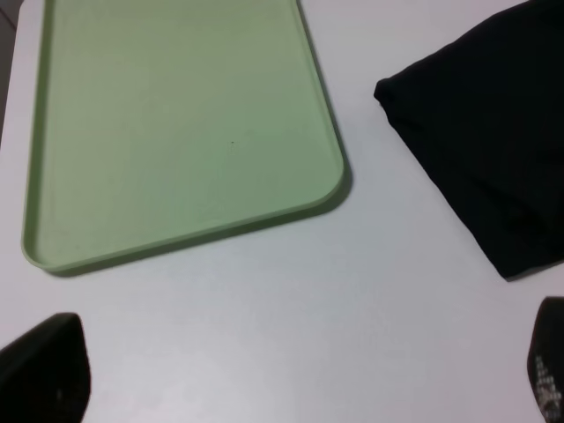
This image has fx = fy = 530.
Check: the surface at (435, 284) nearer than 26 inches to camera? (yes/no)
Yes

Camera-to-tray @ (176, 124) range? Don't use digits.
Nineteen inches

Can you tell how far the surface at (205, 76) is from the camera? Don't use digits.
Twenty inches

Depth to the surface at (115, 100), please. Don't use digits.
Twenty inches

